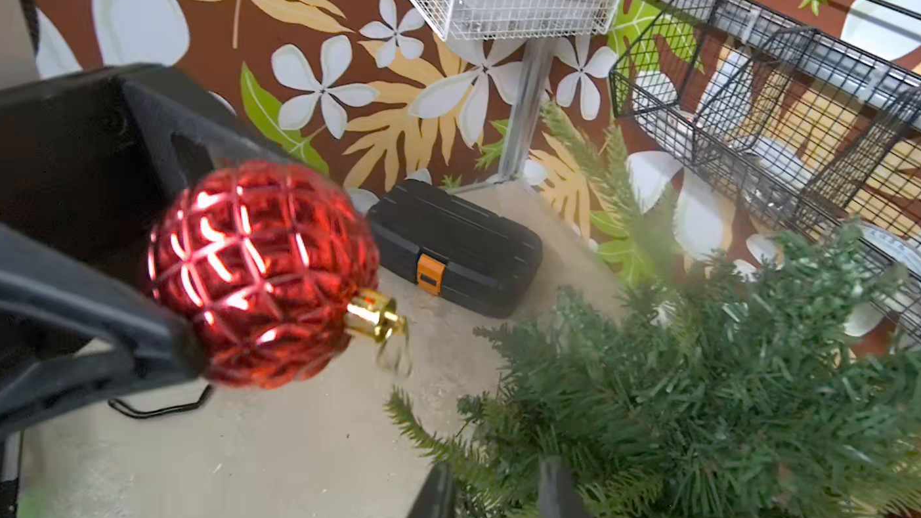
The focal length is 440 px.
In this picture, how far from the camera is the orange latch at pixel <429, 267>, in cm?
approx. 59.2 centimeters
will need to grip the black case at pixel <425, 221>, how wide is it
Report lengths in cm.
approx. 14.2 centimeters
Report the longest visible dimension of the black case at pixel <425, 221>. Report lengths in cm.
approx. 24.3 centimeters
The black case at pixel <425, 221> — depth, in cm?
approx. 63.2 centimeters
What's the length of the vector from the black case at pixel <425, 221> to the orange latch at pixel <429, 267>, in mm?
approx. 72 millimeters
